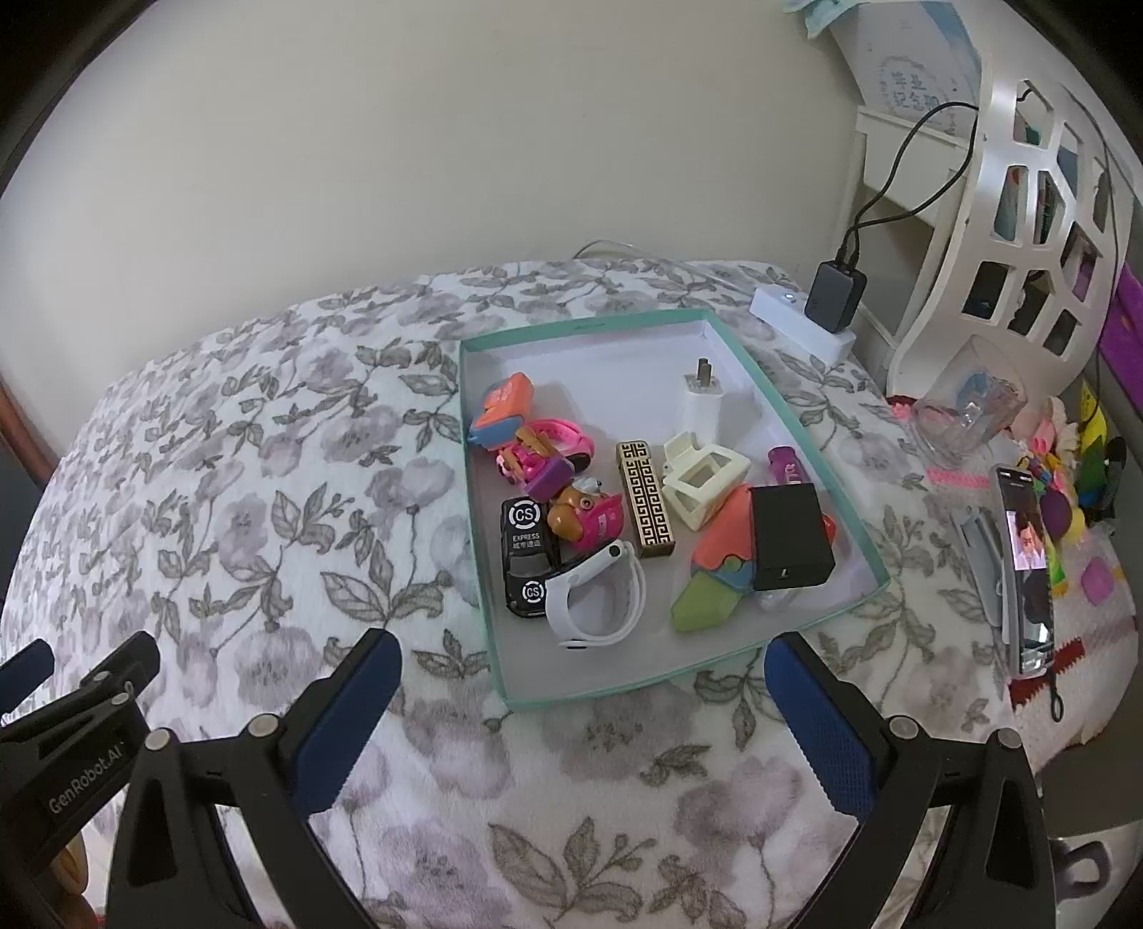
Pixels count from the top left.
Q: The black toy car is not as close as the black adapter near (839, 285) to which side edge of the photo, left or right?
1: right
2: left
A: 1
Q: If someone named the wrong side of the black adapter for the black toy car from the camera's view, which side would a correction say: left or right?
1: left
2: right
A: 1
